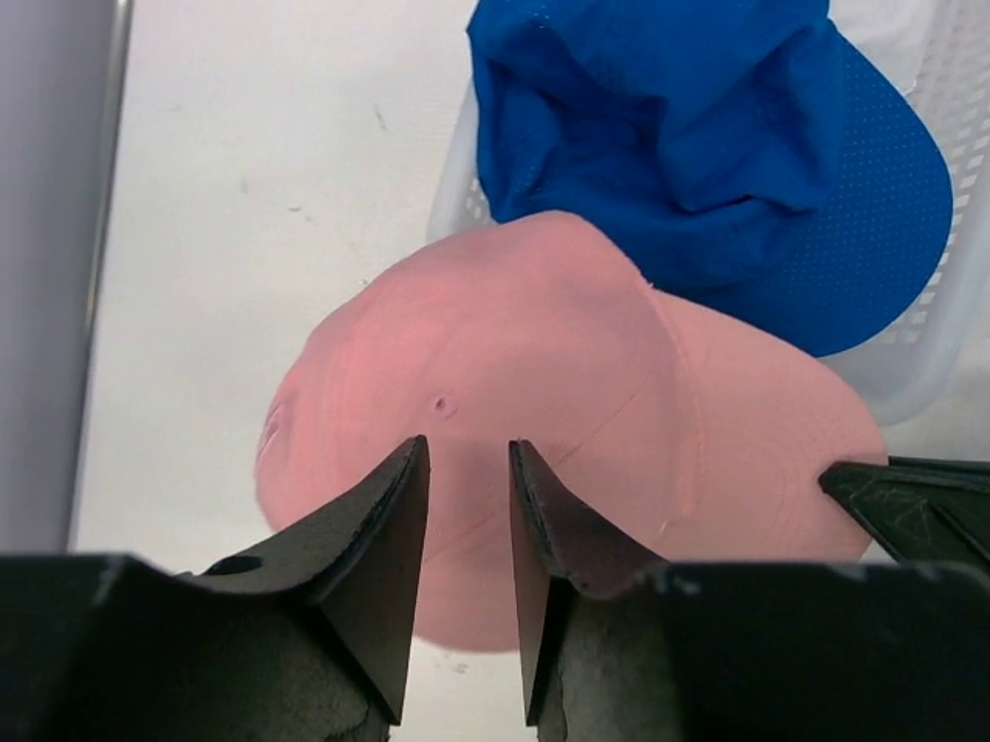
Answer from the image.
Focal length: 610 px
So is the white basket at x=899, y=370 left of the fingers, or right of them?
right

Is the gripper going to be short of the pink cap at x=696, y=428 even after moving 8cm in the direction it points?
no

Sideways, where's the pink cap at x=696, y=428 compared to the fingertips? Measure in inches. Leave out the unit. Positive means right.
3.2

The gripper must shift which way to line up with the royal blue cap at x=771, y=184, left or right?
right

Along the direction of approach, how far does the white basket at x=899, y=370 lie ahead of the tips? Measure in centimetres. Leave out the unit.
11.5

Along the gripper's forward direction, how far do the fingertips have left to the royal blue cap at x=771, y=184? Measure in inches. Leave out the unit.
5.6

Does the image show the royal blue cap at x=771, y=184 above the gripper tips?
yes

